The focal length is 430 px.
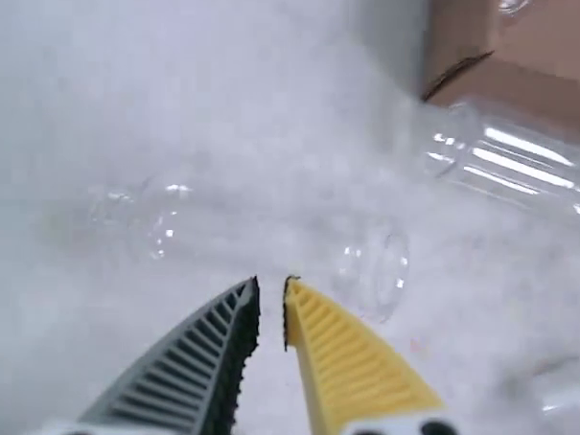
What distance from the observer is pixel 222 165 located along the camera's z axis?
180 mm

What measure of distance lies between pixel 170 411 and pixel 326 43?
159 mm

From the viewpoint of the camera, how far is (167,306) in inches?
6.85

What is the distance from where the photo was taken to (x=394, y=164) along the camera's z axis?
18.8cm

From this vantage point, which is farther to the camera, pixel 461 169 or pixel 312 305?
pixel 461 169

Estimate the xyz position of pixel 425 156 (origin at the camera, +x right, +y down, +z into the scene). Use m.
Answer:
(0.059, -0.027, 0.190)

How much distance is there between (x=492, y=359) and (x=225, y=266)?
12.2 centimetres

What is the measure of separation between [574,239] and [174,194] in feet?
0.586

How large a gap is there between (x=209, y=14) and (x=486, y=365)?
0.191 metres

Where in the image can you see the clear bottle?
[519, 167]

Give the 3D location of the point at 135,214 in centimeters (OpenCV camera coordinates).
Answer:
(-6.2, -0.1, 17.5)

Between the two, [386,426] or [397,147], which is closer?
[386,426]

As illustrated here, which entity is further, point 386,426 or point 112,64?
point 112,64

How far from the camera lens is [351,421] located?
0.258ft

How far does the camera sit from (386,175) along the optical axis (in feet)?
0.614

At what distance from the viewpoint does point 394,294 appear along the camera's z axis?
0.605ft

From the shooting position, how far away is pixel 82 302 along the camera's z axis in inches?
6.71

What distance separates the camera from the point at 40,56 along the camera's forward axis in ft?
0.573
